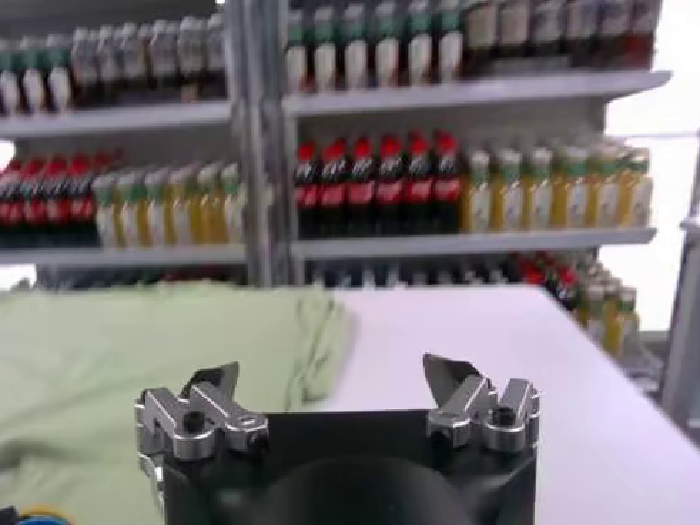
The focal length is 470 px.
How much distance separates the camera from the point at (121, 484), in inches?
Roughly 11.5 inches from the viewpoint.
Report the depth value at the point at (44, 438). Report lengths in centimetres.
The depth is 32.1 centimetres.
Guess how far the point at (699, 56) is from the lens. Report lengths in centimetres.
About 124.0 centimetres from the camera.
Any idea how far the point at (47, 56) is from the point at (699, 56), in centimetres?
It comes to 149.2 centimetres.
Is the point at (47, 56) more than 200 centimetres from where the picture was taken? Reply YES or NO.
NO.
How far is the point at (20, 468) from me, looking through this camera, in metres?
Looks like 0.303 metres.
